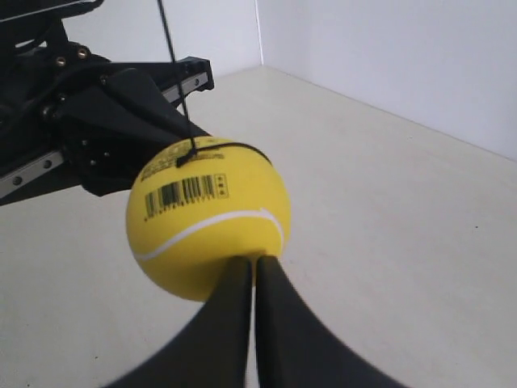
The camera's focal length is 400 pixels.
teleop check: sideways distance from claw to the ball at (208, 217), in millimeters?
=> left by 13mm
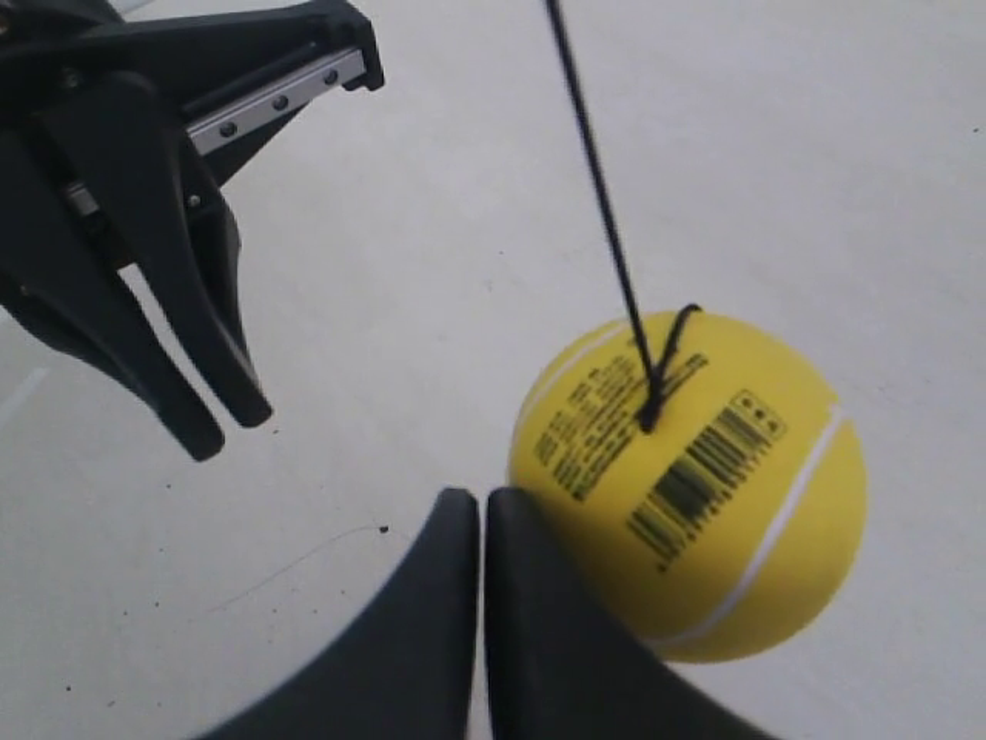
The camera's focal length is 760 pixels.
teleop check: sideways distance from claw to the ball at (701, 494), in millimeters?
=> right by 29mm
